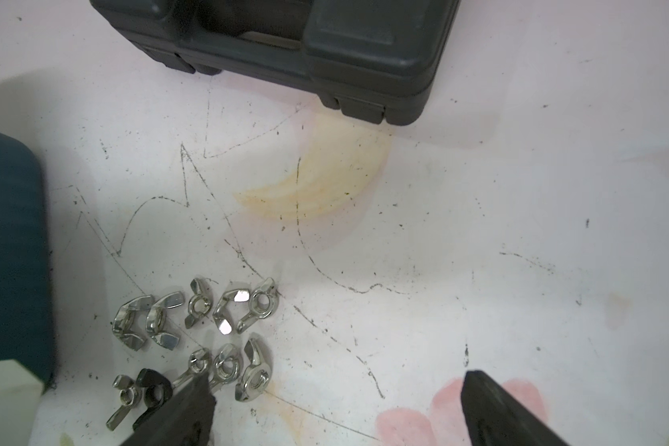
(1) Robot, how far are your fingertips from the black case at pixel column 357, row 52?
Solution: 14.0 centimetres
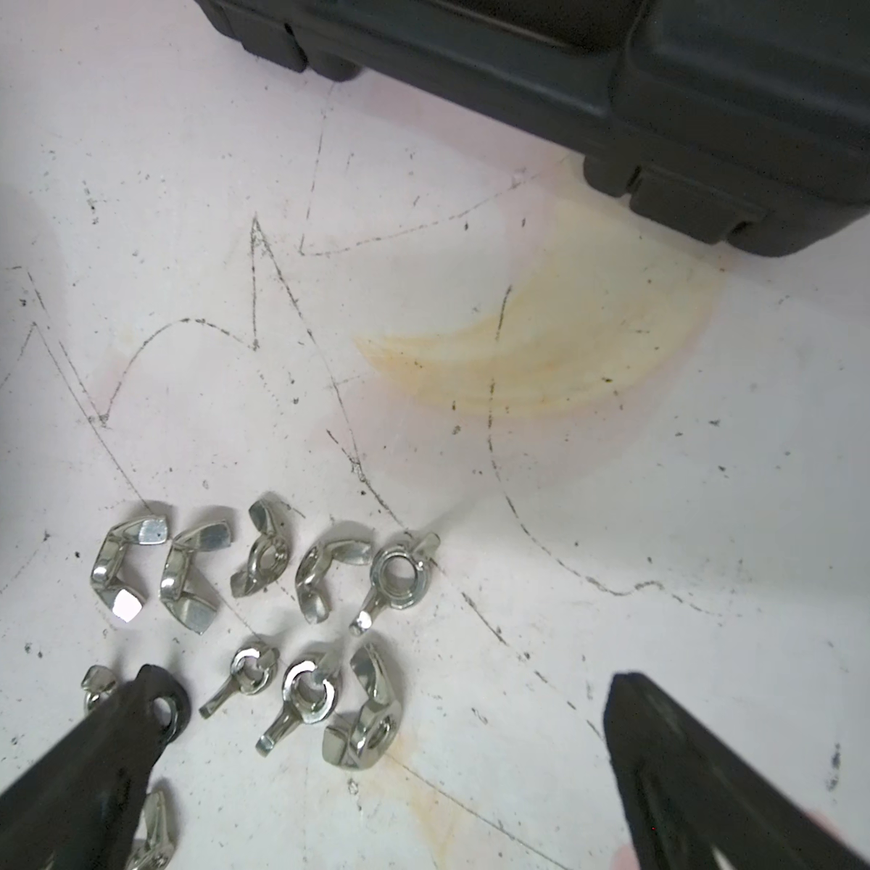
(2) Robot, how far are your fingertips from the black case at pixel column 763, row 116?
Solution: 14.3 centimetres
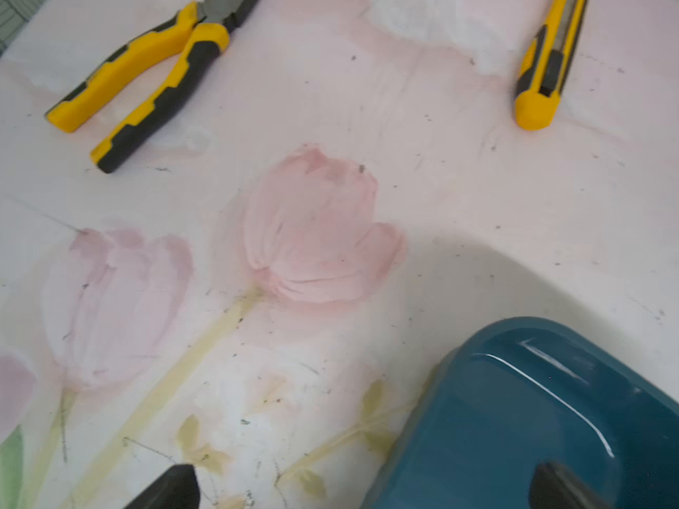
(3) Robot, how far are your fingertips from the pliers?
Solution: 28.6 centimetres
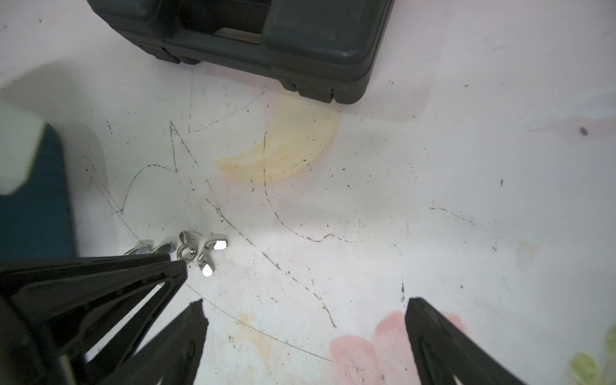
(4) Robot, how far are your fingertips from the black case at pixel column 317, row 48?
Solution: 13.3 centimetres
